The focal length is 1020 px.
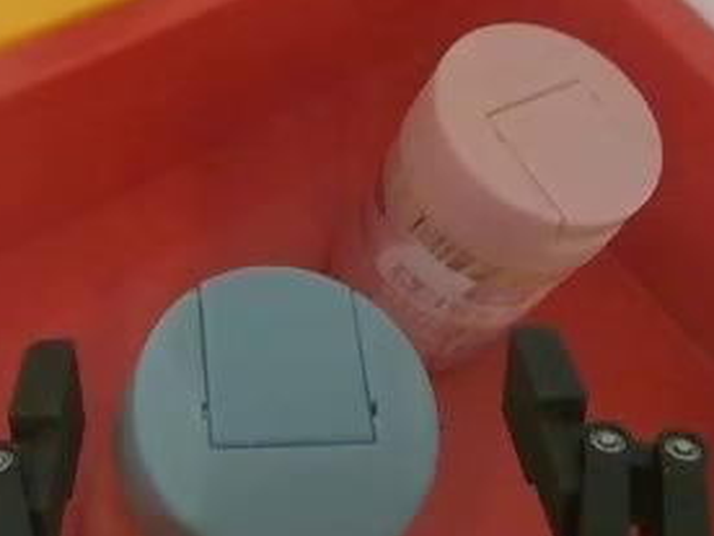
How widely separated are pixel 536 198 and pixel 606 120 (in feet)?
0.087

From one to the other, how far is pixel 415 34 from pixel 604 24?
54 millimetres

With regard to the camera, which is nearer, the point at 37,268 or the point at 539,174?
the point at 539,174

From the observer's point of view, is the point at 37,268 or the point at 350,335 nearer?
the point at 350,335

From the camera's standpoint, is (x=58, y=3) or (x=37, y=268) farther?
(x=37, y=268)

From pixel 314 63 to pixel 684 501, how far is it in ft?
0.492

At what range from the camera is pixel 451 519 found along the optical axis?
0.246 meters

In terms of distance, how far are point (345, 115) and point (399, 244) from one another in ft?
0.233

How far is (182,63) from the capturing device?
219mm

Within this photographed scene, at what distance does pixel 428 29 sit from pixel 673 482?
0.553 ft

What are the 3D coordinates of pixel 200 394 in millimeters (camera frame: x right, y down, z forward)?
(-24, 19, 156)

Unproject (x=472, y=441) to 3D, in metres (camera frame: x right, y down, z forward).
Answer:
(0.027, 0.041, 0.257)

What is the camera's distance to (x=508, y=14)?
0.901ft

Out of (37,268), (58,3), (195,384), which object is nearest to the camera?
(195,384)

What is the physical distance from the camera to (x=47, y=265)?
9.33 inches

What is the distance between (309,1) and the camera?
0.773 ft

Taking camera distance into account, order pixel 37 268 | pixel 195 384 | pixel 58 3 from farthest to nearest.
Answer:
pixel 37 268 > pixel 58 3 > pixel 195 384

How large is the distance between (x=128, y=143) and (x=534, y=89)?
92mm

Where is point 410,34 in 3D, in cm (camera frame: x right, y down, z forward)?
(1.5, -6.6, 28.7)

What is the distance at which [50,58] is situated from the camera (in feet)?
0.626

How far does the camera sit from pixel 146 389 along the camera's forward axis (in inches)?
6.03

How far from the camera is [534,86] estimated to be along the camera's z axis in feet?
0.685

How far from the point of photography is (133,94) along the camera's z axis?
21.6cm
